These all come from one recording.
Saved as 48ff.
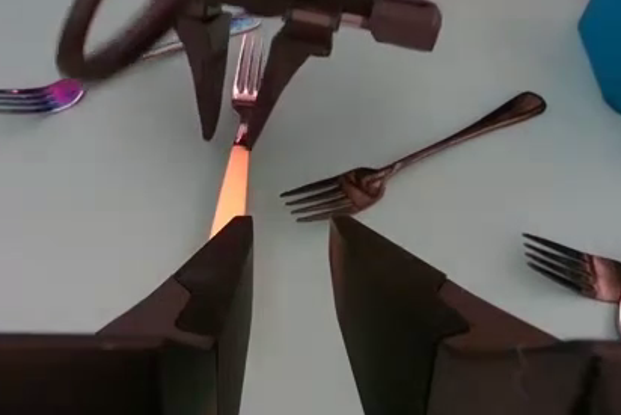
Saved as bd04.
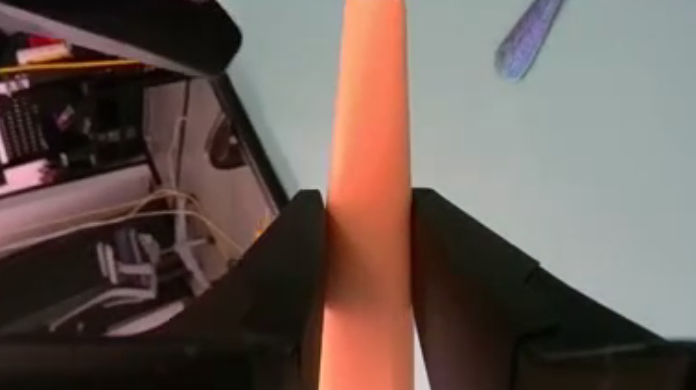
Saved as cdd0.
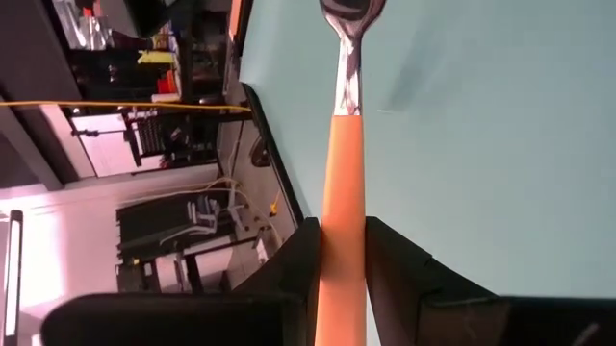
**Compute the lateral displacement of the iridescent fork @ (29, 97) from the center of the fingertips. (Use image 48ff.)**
I need to move sideways to line up with the iridescent fork @ (29, 97), and the move is 0.147 m left.

